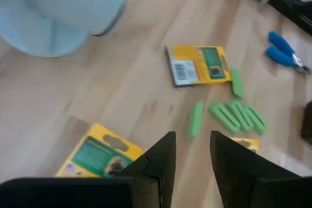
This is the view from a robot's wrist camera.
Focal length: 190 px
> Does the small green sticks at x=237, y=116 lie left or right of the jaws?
right
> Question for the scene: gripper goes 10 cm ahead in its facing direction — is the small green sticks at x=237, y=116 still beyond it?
yes
